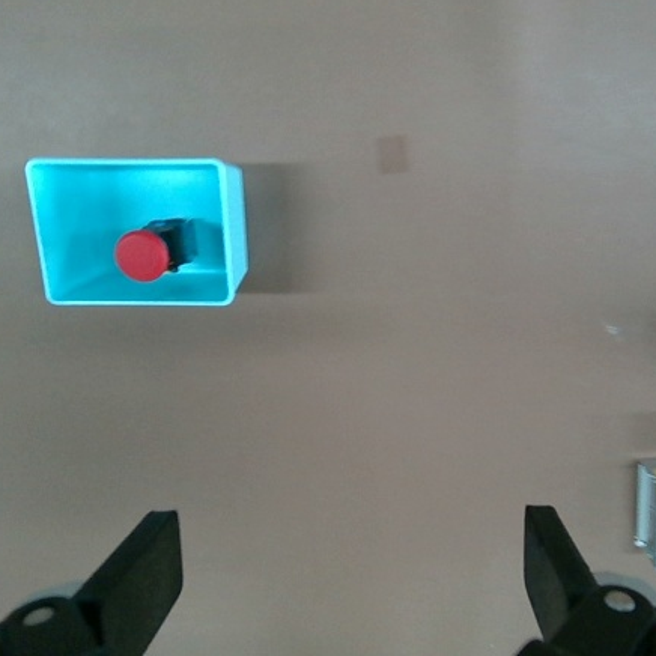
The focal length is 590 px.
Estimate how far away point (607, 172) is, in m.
0.48
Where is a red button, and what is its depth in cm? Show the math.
Position in the image: (142, 256)
Endpoints: (115, 256), (169, 256)
Size in pixels = 169 - 115 = 54 px
Physical size ≈ 3.9 cm
Depth = focal length · physical size / size in pixels = 590 · 3.9 / 54 = 42.6 cm
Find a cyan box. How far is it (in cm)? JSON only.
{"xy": [89, 203], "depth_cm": 48.7}
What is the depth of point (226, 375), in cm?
53.5
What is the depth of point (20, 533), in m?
0.58
